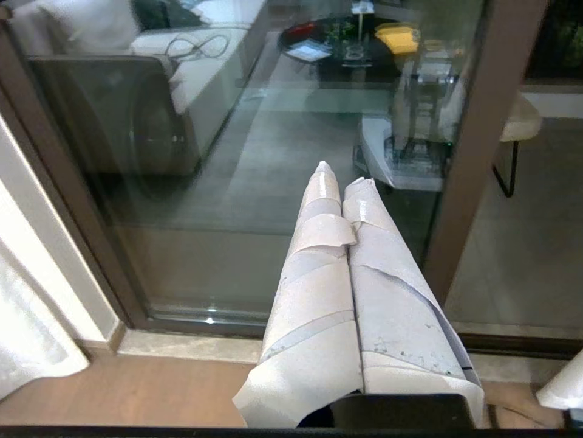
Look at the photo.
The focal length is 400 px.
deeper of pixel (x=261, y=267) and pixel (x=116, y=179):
pixel (x=261, y=267)
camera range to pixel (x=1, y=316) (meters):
1.036
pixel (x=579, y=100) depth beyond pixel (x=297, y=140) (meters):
1.395
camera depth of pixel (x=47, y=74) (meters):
0.806
